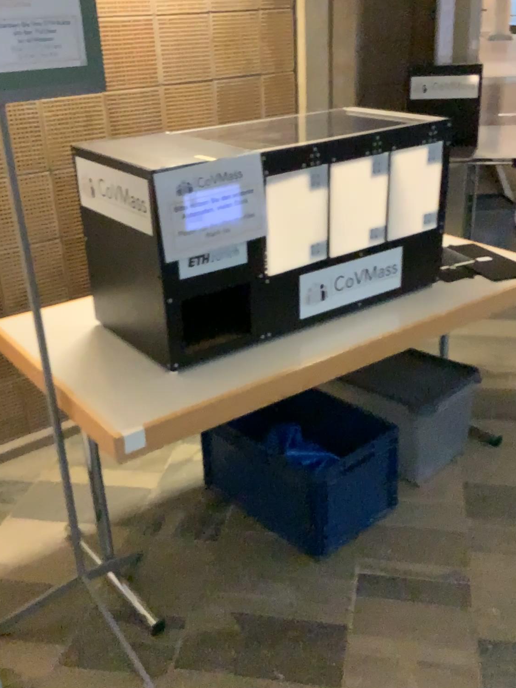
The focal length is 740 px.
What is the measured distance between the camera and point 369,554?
232 cm

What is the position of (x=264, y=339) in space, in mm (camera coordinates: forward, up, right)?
(2037, 12, 19)

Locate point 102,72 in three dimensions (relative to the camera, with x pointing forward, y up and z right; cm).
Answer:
(271, 99, -57)

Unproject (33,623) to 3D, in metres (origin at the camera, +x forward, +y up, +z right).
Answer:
(2.11, -0.79, -0.63)

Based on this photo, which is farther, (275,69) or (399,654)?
(275,69)

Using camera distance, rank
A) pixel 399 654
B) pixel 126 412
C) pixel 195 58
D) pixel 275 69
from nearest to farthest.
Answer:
pixel 126 412 → pixel 399 654 → pixel 195 58 → pixel 275 69

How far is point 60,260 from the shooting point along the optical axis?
2.71m

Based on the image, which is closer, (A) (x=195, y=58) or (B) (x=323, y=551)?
(B) (x=323, y=551)

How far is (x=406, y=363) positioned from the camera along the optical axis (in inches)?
107

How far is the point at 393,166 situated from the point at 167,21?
1.24 m

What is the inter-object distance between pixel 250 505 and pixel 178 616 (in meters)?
0.50

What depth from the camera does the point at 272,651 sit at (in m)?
1.99

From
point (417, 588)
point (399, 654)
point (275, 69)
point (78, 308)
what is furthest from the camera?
point (275, 69)

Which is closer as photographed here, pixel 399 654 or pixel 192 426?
pixel 192 426

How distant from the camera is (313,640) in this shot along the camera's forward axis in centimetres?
202

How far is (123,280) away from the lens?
6.38 feet

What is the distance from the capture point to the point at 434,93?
15.5ft

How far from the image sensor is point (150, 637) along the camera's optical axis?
6.73 feet

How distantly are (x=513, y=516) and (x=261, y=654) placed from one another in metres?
0.98

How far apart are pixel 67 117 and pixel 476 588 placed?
2108 millimetres

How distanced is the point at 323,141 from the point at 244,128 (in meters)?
0.32

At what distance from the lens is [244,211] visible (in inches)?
72.1

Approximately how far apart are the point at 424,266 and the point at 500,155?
2.72 meters
